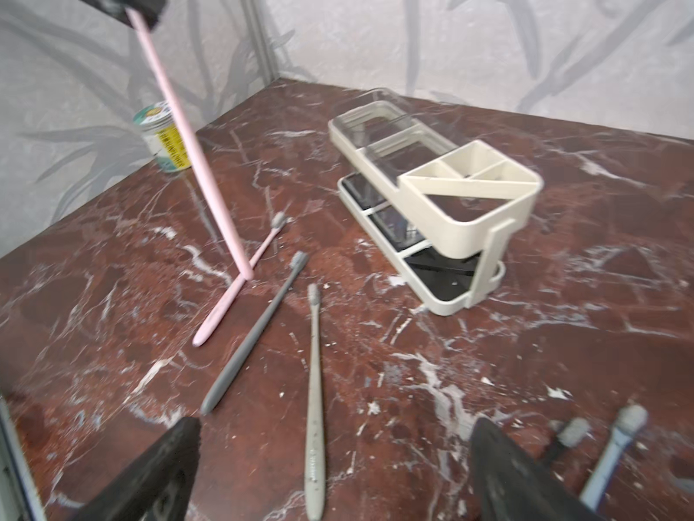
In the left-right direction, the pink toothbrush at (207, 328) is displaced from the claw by 133 millimetres left.
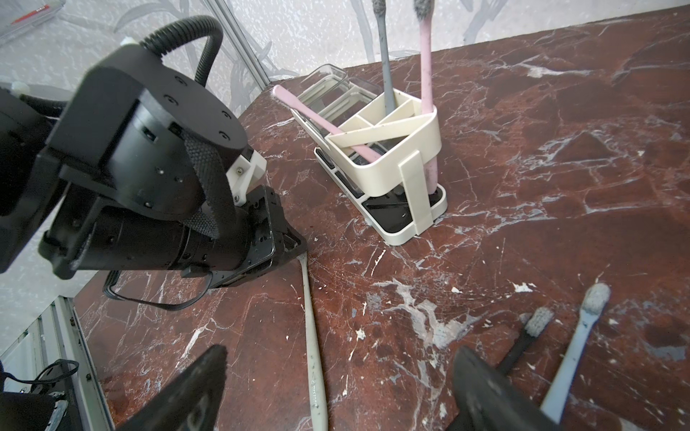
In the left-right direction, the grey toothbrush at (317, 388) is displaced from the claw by 18 millimetres left.
